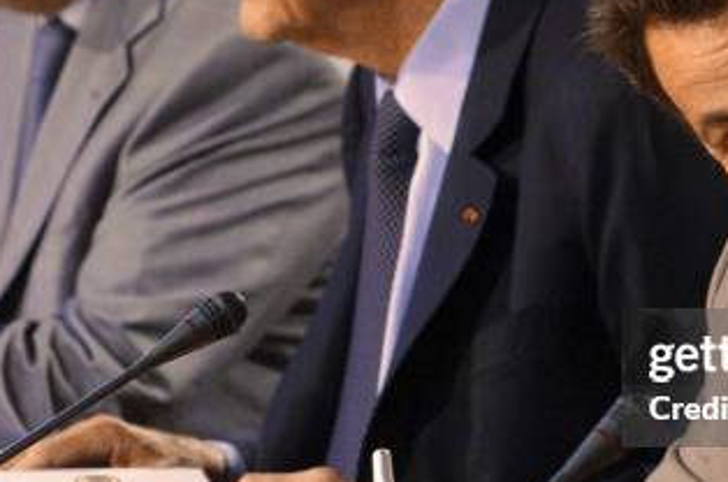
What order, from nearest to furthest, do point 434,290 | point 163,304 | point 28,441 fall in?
point 28,441 < point 434,290 < point 163,304

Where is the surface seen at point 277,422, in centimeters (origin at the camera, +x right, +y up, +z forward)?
(-12, -25, 778)

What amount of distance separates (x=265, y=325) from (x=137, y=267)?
0.22 m

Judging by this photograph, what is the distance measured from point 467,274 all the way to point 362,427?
1.01ft

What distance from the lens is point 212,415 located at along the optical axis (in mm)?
8728

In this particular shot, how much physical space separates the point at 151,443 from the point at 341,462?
26 centimetres

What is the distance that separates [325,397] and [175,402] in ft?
3.03

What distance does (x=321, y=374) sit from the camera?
7.74 metres

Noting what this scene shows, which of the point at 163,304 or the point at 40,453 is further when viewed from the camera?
the point at 163,304

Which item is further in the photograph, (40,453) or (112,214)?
(112,214)

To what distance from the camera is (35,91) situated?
388 inches

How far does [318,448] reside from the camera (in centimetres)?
777

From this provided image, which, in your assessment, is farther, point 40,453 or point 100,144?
point 100,144

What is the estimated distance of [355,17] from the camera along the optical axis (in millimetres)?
7665

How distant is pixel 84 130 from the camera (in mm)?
9263

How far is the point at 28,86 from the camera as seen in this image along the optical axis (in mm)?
9953

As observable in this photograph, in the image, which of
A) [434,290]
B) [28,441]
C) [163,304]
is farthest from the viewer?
[163,304]

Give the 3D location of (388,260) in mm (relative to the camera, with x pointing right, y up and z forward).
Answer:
(33, -27, 7607)

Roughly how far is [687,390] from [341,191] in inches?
109

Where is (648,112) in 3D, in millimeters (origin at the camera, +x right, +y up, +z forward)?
(363, 164, 7149)

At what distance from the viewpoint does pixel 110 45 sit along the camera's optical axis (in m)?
9.44

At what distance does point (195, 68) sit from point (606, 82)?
2034 mm

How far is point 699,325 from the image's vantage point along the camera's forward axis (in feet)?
21.8
